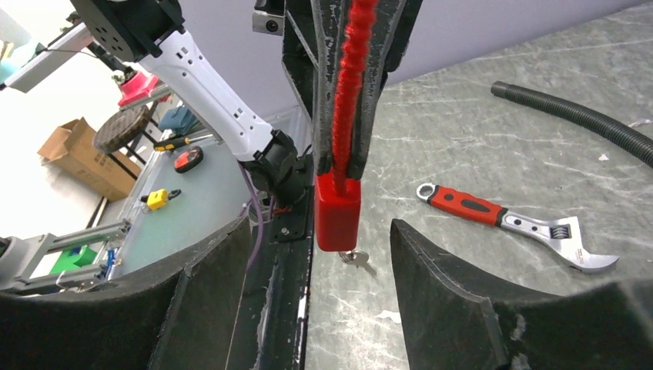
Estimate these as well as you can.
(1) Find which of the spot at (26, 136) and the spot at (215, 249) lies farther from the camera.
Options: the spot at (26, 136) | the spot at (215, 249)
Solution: the spot at (26, 136)
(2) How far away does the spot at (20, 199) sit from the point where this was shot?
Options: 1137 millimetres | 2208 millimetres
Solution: 2208 millimetres
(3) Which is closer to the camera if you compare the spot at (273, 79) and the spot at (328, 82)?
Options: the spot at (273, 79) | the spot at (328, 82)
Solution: the spot at (328, 82)
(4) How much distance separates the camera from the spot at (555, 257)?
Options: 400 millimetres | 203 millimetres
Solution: 400 millimetres
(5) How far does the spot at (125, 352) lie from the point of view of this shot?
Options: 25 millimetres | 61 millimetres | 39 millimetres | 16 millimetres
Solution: 61 millimetres
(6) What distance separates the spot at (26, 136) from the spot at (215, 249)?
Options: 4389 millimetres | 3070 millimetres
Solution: 3070 millimetres
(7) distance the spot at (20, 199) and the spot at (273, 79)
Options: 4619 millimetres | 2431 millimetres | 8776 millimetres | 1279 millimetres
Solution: 2431 millimetres
